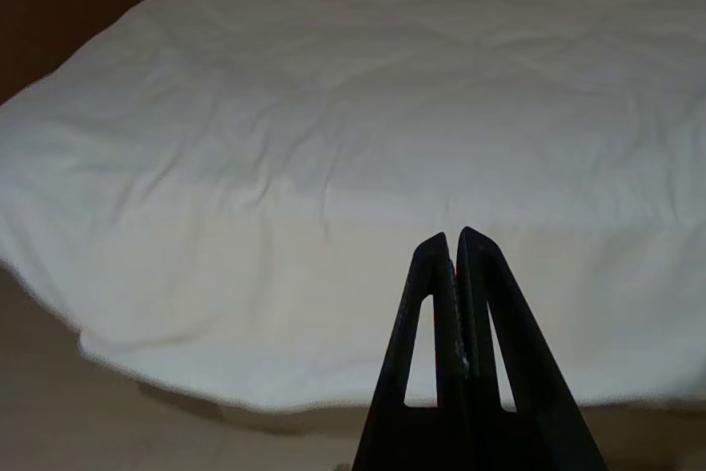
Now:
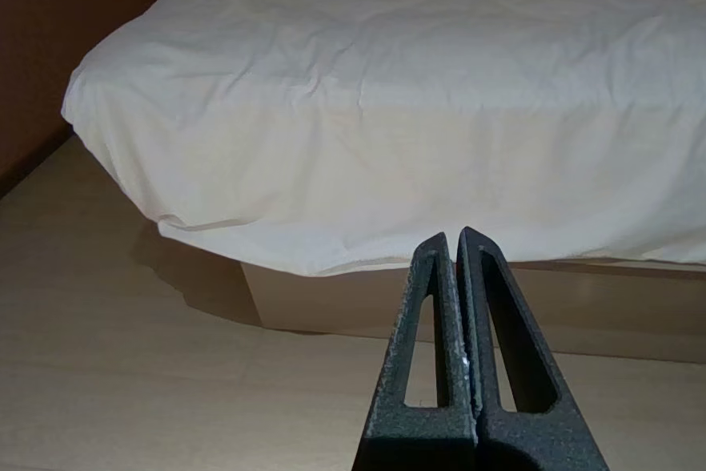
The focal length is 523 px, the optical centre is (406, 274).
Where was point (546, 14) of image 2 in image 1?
[575, 79]
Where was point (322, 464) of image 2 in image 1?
out of view
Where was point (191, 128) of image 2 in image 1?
[104, 236]
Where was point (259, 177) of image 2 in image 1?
[198, 294]
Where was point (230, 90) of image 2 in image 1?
[151, 190]
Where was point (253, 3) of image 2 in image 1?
[193, 60]
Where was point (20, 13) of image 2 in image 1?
out of view
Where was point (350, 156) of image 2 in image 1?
[314, 275]
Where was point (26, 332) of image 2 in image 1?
out of view
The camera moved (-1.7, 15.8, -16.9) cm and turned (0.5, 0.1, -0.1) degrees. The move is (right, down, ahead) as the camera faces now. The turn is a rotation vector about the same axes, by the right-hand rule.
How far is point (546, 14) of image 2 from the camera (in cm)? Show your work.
Match in image 1: (575, 79)
Lens distortion: small
Without the rotation = (575, 79) rotated by (-0.5, -0.1, 0.1) degrees = (574, 85)
Parallax in y = 85 - 14 = 71 px
Pixels from centre = 85 - 274 = -189 px
Depth = (focal length * move down - pixels from centre * move ahead) / parallax = (523 * 15.8 - (-189) * (-16.9)) / 71 = (8263.4 - 3194.1) / 71 = 5069.3 / 71 = 71.4 cm
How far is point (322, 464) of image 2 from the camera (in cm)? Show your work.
Match in image 1: out of view, so can't triangulate
Depth: about 86.4 cm
